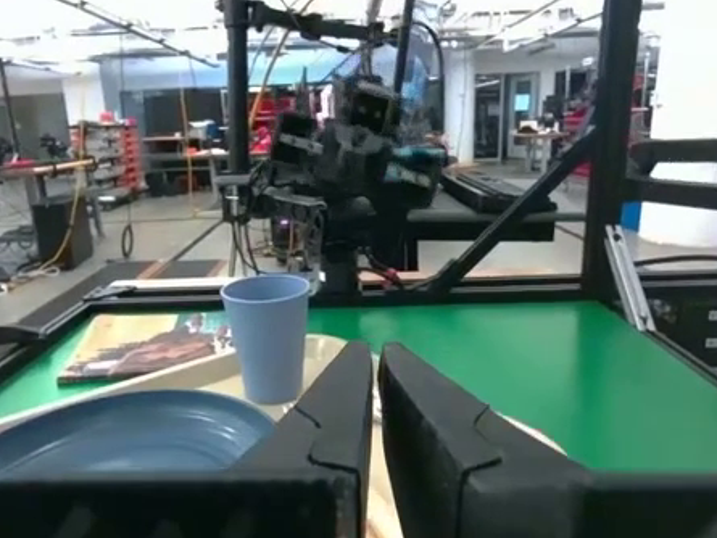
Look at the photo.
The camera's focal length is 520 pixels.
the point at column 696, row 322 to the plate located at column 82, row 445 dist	788 millimetres
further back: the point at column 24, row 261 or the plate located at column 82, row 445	the point at column 24, row 261
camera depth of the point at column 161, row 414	428 millimetres
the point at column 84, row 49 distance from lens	4927 millimetres
